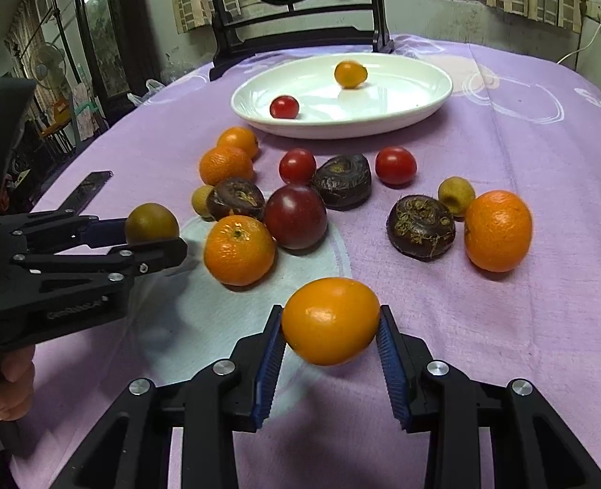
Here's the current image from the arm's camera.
> From this vantage point, how far off is pixel (x=316, y=408) in mm? A rough figure will do.
About 121 mm
> Which is farther out, pixel (x=234, y=165) or pixel (x=205, y=28)?
Pixel (x=205, y=28)
> What's the depth to pixel (x=363, y=124) in mm? A rough figure will do.
About 215 mm
> What distance separates pixel (x=316, y=408) from pixel (x=209, y=330) in mm? A rough figure will do.
About 76 mm
